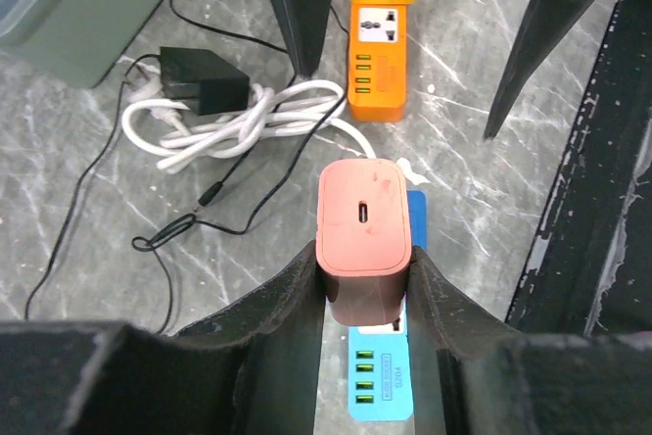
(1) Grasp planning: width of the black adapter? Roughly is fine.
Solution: Approximately 74 millimetres.
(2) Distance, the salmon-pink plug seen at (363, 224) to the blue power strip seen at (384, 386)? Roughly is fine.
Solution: Straight line: 225 millimetres.
